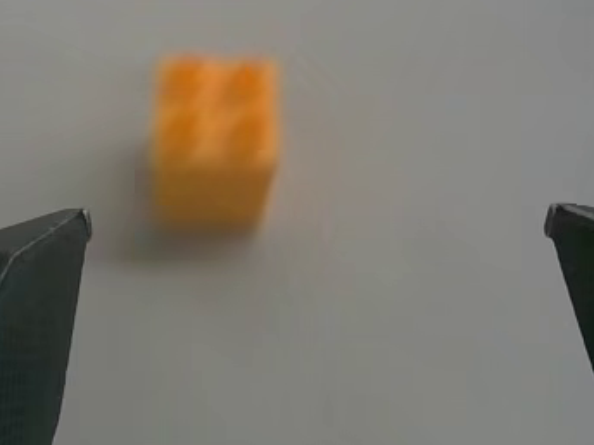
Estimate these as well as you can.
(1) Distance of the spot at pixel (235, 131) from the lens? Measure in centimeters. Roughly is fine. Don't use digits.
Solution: seventeen centimetres
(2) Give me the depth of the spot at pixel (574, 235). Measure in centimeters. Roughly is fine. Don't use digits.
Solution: ten centimetres
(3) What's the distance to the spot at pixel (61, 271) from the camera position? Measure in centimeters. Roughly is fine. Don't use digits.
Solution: nine centimetres
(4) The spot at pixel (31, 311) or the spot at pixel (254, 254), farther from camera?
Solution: the spot at pixel (254, 254)
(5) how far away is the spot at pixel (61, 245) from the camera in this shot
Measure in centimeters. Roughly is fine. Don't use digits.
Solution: nine centimetres
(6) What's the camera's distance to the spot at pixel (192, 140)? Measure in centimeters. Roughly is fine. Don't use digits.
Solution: sixteen centimetres
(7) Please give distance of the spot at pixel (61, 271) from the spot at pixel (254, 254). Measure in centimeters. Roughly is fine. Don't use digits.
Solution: ten centimetres
